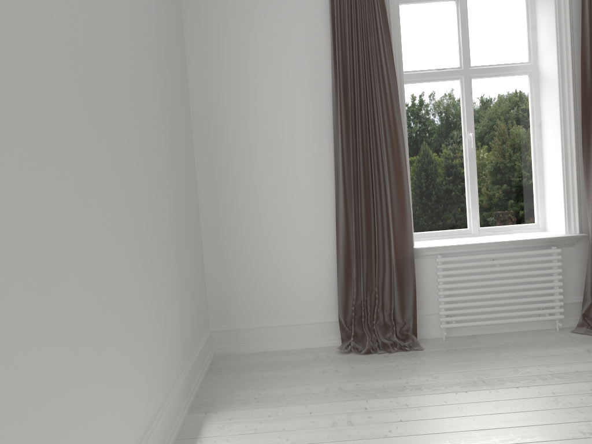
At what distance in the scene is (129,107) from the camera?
221 cm

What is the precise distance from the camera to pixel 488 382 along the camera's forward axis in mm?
2853

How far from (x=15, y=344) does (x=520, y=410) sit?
2254 millimetres

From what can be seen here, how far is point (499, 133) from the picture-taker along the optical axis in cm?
404

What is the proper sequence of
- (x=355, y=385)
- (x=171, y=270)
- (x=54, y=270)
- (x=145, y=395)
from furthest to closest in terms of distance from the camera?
(x=355, y=385) → (x=171, y=270) → (x=145, y=395) → (x=54, y=270)

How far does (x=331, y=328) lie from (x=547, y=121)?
2258mm

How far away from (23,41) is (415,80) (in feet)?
10.4

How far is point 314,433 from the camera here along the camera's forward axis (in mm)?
2406

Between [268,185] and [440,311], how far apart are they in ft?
4.98

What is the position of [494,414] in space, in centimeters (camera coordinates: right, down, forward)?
(96, 93, 247)

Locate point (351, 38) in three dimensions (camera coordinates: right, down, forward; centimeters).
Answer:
(38, -127, 354)

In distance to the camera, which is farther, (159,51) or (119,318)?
(159,51)

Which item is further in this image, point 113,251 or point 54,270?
point 113,251

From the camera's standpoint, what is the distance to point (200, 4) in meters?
3.60

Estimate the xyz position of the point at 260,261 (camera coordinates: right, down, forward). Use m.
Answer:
(-0.26, 0.29, 3.71)

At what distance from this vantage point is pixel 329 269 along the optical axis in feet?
12.2

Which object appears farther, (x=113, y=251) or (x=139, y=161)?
(x=139, y=161)

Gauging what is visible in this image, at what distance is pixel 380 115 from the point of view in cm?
356

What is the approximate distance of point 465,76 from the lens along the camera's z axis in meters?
3.97

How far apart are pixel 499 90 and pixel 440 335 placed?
1.95m

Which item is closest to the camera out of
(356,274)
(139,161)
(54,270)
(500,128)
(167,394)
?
(54,270)

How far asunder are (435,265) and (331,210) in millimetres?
853

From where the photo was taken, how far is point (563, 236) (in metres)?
3.64
